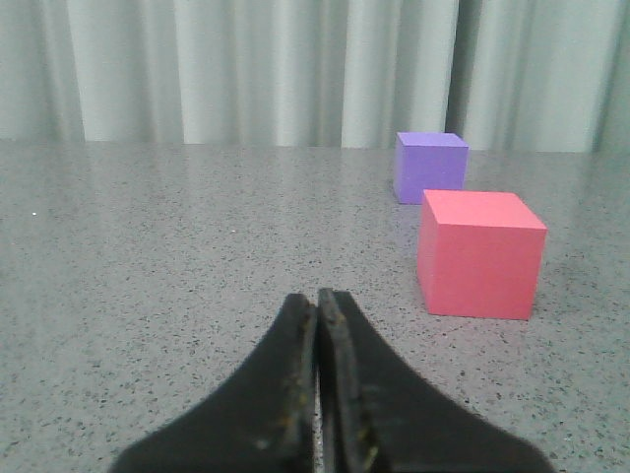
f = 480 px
If you stretched a string from the purple cube at (429, 166) straight to the red-pink cube at (479, 254), how long would it be (centimetres)?
Answer:
Close to 19.5 cm.
In terms of distance to the camera, which is greater: the red-pink cube at (479, 254) or the purple cube at (429, 166)?
Answer:
The purple cube is the farther one.
What is the direct line distance between point (613, 440) and point (271, 218) (centimetres)?
Answer:
It's about 29.6 cm.
What's the distance from my viewpoint to point (613, 440) (centimetres)?
Answer:
Around 20.5 cm.
I need the actual distance from point (435, 354) to point (40, 207), not the on-screen one. (Unit: centimetres)
Answer:
Best guess: 37.9 cm.
For point (271, 218) and point (586, 272), whose distance to the camera is larger?
Answer:
Point (271, 218) lies farther out.
